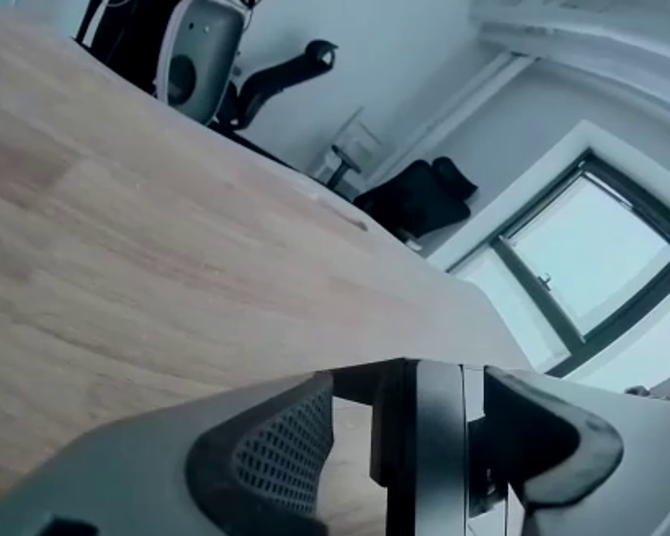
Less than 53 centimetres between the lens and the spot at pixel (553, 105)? No.
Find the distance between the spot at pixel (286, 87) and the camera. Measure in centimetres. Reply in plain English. From the viewpoint of this photo, the spot at pixel (286, 87) is 122.6 centimetres away.
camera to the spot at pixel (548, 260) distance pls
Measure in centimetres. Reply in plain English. In this image, the depth of the spot at pixel (548, 260) is roughly 111.6 centimetres.
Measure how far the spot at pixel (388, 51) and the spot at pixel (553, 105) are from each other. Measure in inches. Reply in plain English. The direct distance between the spot at pixel (388, 51) and the spot at pixel (553, 105) works out to 47.7 inches.
